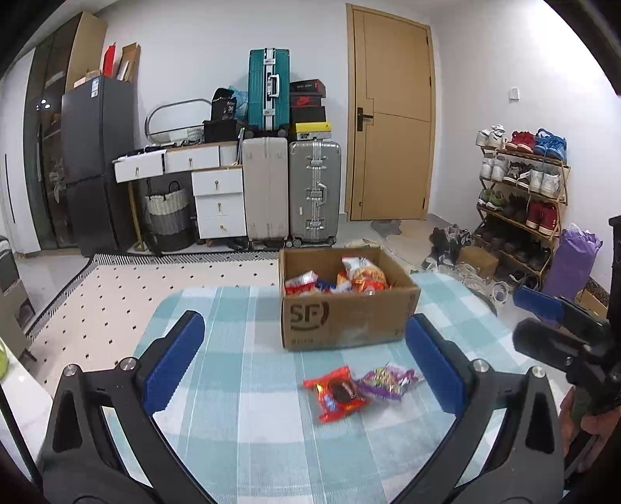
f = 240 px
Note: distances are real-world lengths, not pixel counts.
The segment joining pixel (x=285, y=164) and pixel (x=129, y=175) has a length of 4.4 ft.
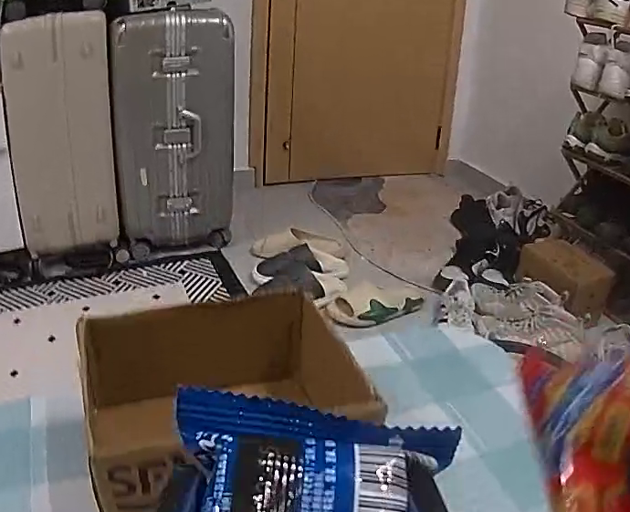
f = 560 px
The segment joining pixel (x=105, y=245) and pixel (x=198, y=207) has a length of 1.3 ft.
